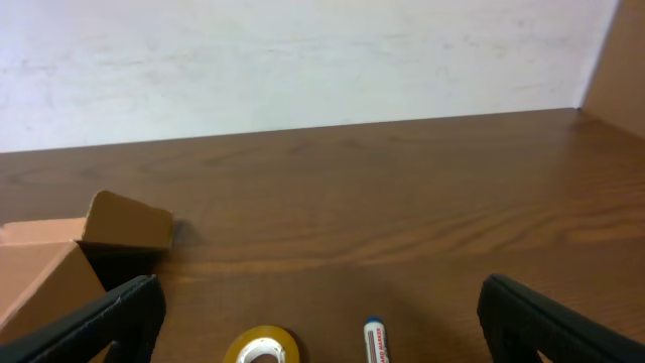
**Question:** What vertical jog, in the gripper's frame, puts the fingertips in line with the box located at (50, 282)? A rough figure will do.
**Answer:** The up/down offset of the box located at (50, 282) from the tool axis, in the gripper's frame, is 0.07 m down.

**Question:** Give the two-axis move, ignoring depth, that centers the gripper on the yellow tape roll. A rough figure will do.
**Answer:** Adjust 0.04 m to the left and 0.13 m down.

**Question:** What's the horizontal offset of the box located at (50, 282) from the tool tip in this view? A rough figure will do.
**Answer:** Something like 0.16 m to the left.

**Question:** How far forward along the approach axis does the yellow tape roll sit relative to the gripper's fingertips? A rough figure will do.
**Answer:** 0.10 m along the approach axis.

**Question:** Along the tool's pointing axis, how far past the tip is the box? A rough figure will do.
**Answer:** About 0.08 m along the axis.

